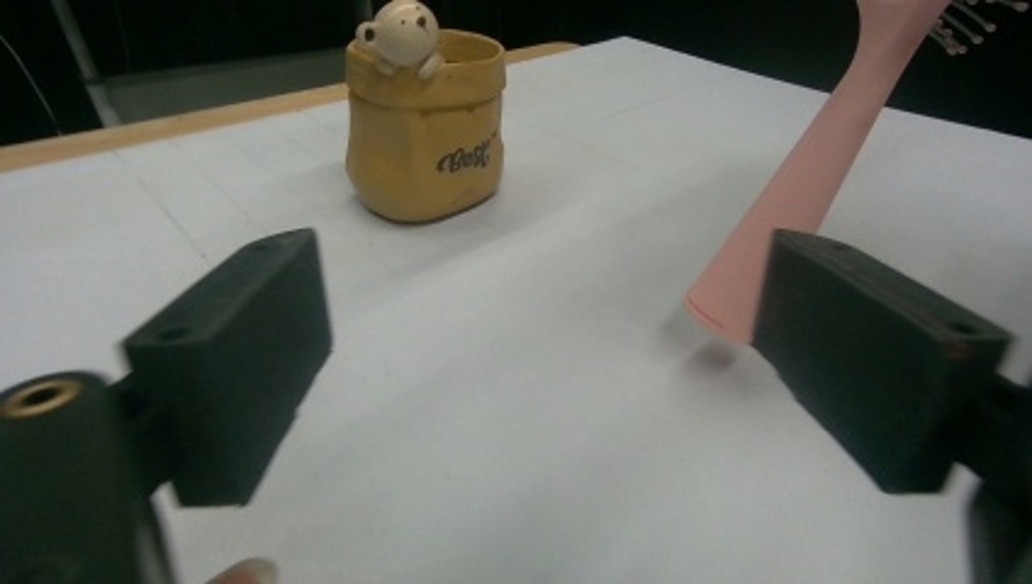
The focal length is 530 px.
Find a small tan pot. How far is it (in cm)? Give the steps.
Position in the image: (424, 139)
Opposite edges: (351, 125), (500, 125)
Size in pixels = 500 - 351 = 149 px
Actual size ≈ 7.2 cm
Distance from the camera = focal length × actual size / size in pixels = 530 × 7.2 / 149 = 25.6 cm
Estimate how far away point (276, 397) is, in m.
0.08
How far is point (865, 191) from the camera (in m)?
0.33
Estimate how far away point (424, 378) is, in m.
0.19
